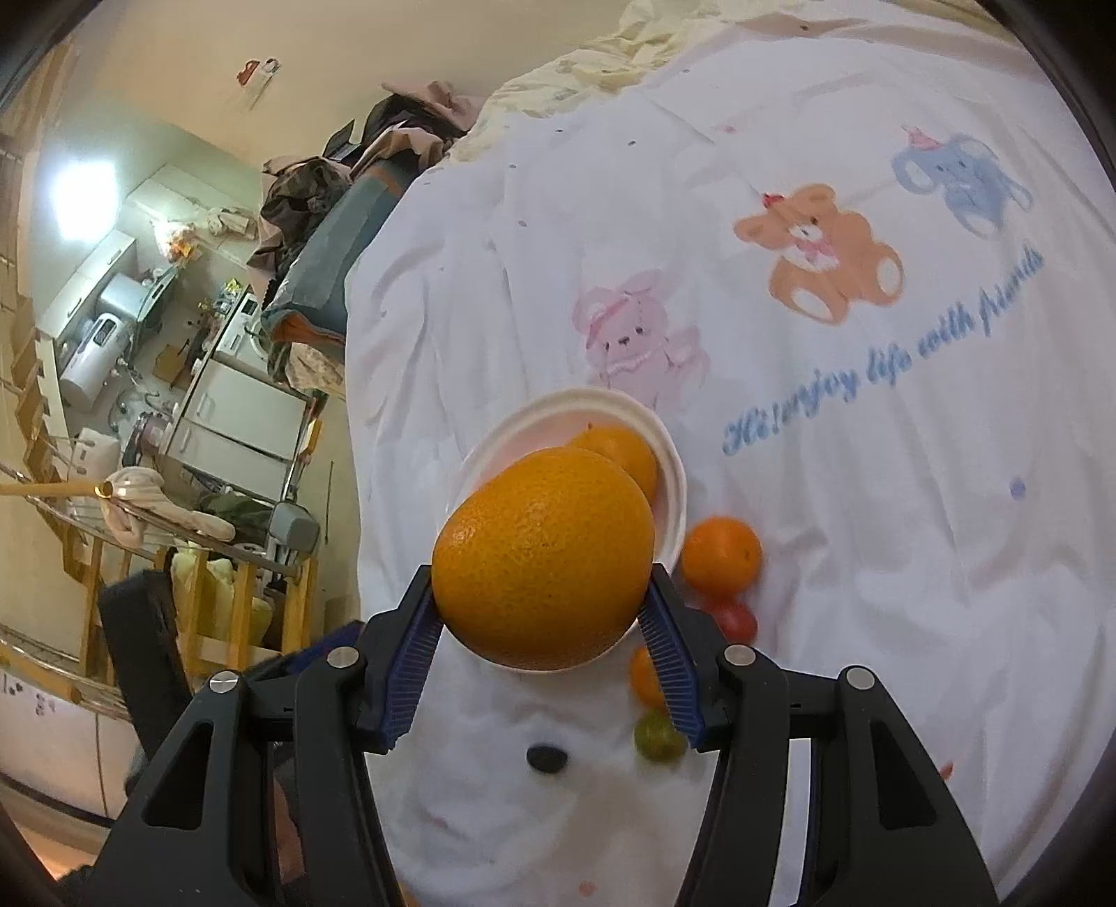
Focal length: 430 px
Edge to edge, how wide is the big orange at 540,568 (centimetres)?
6.1 cm.
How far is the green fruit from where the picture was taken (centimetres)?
18.1 cm.
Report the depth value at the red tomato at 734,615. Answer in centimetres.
18.6 cm.
